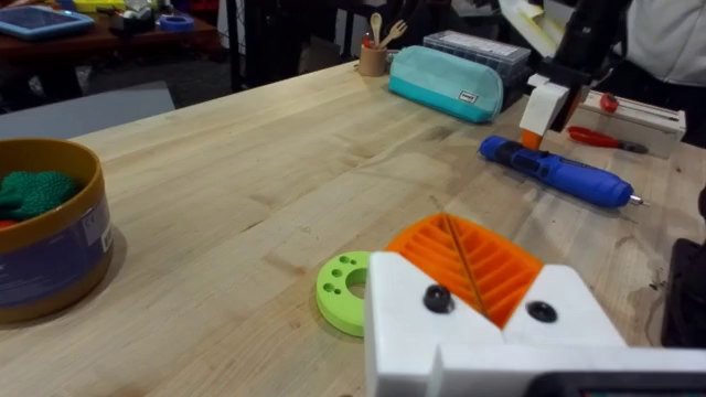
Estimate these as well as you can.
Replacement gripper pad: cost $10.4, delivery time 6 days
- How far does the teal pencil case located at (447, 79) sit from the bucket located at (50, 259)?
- 63 centimeters
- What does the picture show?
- A wooden table with a green ring, a zippered case, a tub and some tools on it, seen past a white and orange gripper.
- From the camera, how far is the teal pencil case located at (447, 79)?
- 71 centimeters
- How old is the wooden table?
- I can't tell the table's age from a photo.
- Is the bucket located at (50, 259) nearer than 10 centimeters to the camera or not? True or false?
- False
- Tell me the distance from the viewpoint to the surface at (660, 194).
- 56 centimeters
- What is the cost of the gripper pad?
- $10.4
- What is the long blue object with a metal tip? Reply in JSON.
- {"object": "electric screwdriver"}
